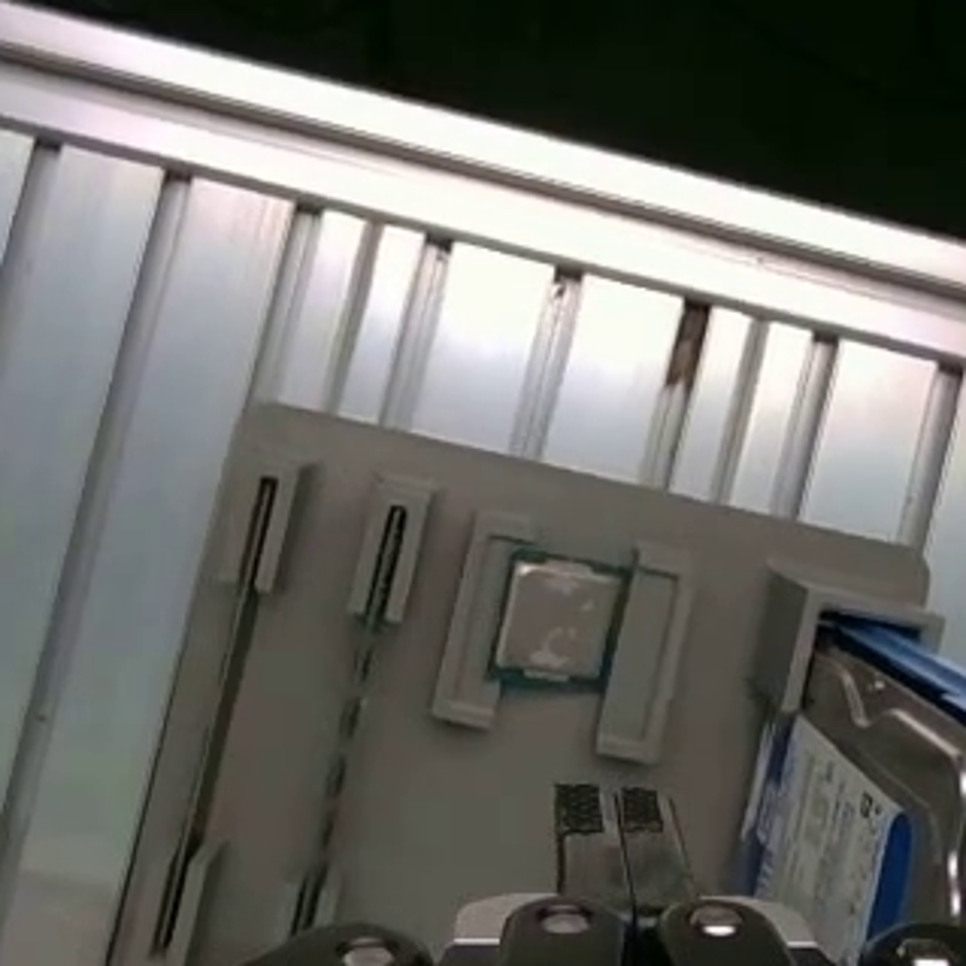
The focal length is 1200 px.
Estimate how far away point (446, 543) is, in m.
0.347
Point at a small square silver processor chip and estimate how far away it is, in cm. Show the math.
Position in the image: (558, 610)
Endpoints: (546, 678), (569, 562)
Span in pixels = sqrt((569 - 546)**2 + (678 - 562)**2) = 118 px
Physical span ~ 3.4 cm
Distance from the camera = focal length * physical span / span in pixels = 1200 * 3.4 / 118 = 34.6 cm
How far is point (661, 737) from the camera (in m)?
0.347
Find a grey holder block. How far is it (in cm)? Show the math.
Position in the image: (652, 631)
Endpoints: (625, 757), (669, 550)
Span in pixels = sqrt((669 - 625)**2 + (757 - 550)**2) = 212 px
Physical span ~ 6.0 cm
Distance from the camera = focal length * physical span / span in pixels = 1200 * 6.0 / 212 = 34.0 cm
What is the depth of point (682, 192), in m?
0.361
